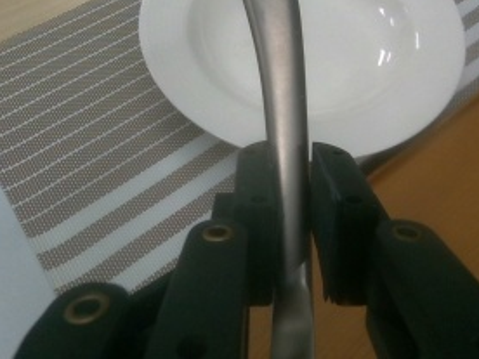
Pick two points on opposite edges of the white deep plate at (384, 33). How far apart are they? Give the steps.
Physical size ≈ 20.1 cm
Edges: (143, 49), (464, 49)
Apparent size = 464 - 143 = 321 px
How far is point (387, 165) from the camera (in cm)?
22.5
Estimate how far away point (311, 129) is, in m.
0.22
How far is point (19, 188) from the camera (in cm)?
22.3
